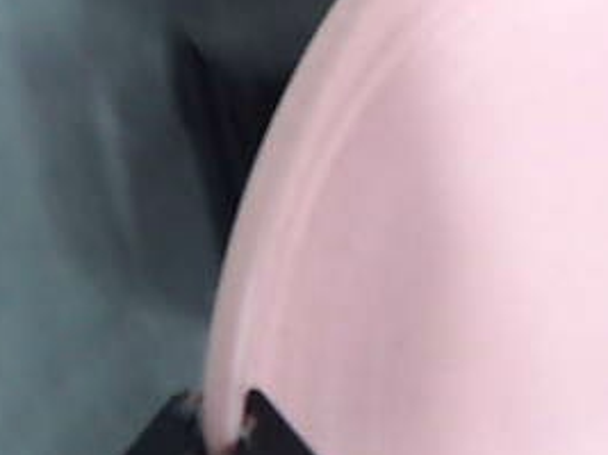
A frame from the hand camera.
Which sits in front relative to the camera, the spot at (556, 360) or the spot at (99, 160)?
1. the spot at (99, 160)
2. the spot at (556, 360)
2
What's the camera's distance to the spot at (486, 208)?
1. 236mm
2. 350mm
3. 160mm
3
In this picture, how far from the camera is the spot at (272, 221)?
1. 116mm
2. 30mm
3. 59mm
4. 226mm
1
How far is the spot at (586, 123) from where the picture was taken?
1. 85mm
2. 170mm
2
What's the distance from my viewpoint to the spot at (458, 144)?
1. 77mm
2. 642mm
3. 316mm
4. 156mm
4
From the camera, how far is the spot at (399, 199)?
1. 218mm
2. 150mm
2
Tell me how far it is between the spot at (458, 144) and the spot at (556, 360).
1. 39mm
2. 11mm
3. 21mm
1
